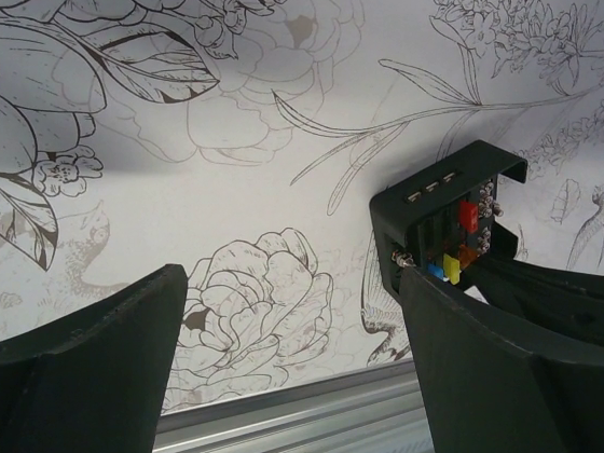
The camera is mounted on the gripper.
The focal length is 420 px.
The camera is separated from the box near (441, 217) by 10 inches.
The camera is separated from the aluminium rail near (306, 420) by 13 inches.
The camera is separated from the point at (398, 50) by 8 inches.
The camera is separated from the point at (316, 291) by 10 inches.
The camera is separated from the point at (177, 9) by 6 inches.
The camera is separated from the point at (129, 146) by 7 inches.
